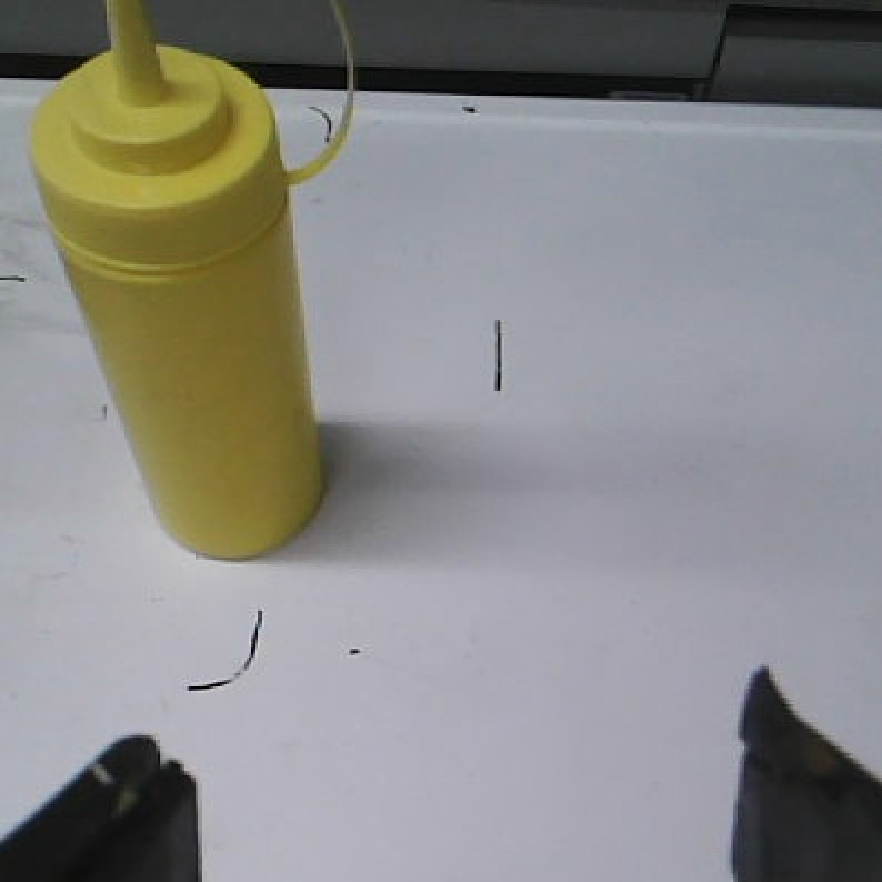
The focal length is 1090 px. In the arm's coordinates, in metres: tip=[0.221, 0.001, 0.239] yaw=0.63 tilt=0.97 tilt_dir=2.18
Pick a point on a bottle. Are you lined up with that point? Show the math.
Bottle: pixel (156, 154)
Spot straight below the gripper: below the image
Gap right in the image ≈ -0.067 m
Gap up in the image ≈ 0.175 m
Image right, in the arm's axes = (cos(yaw), sin(yaw)) = (cos(0.63), sin(0.63)) = (0.808, 0.589)
Image up, in the arm's axes = (-sin(yaw), cos(yaw)) = (-0.589, 0.808)
Move = gap right × image right + gap up × image up = -0.067 × (0.808, 0.589) + 0.175 × (-0.589, 0.808) = (-0.157, 0.102) m
Target = tip + move = (0.221, 0.001) + (-0.157, 0.102) = (0.064, 0.103) m
Distance to move = √((-0.157)² + 0.102²) = 0.187 m
Lined up (within 0.02 m)? 0.187 ≥ 0.02, so no
